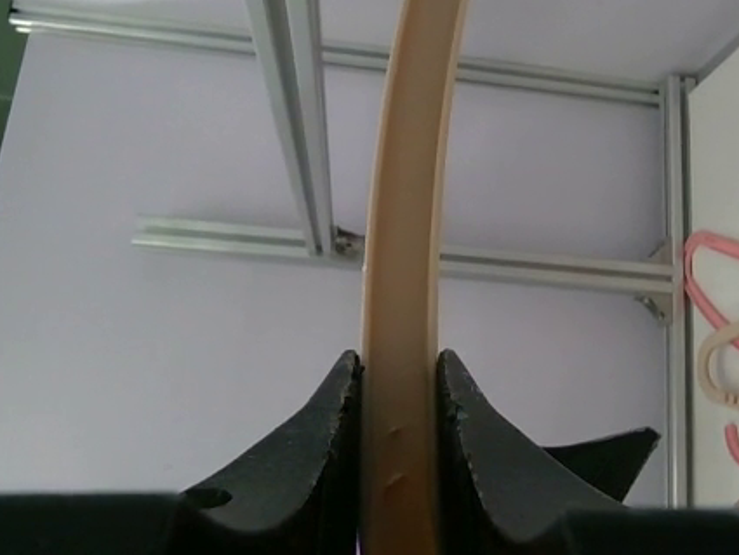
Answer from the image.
[request] Depth check: which is nearer the camera, the spot at 680,6 or the spot at 153,197? Answer in JSON.
[reply] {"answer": "spot at 680,6"}
[request] Of the spot at 479,479 and the spot at 524,140, is the latter farther from the camera? Answer in JSON.
[reply] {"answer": true}
[request] How far back from the lens is the spot at 479,354 (centimetres)? Answer in JSON.
[reply] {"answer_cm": 88.4}
[request] What is the depth value of the spot at 607,30 (centimetres)? Answer in JSON.
[reply] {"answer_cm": 84.8}
